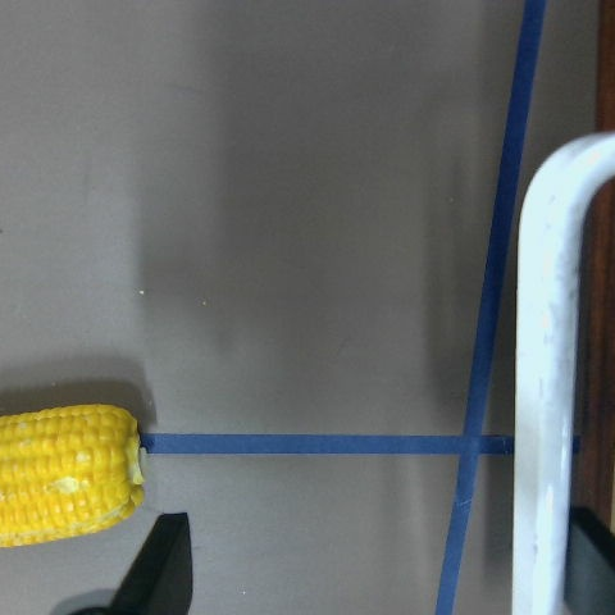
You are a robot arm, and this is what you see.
Which edge of the image, right or left, should be trimmed inward to remove the corn while keeping the white bent-bar handle?
1) right
2) left
-> 2) left
Is the corn's pixel column index in the image lower than the white bent-bar handle's?
1) yes
2) no
-> 1) yes
Would the white bent-bar handle need a longer hook than the corn to pull it in to the camera?
1) yes
2) no
-> 2) no
Reading the picture upward from its lower edge, which comes last, the white bent-bar handle or the corn?
1) the white bent-bar handle
2) the corn
-> 1) the white bent-bar handle
If the gripper traveled in a straight line from the camera to each object, which trip would be longer, the corn or the white bent-bar handle?
1) the corn
2) the white bent-bar handle
-> 1) the corn
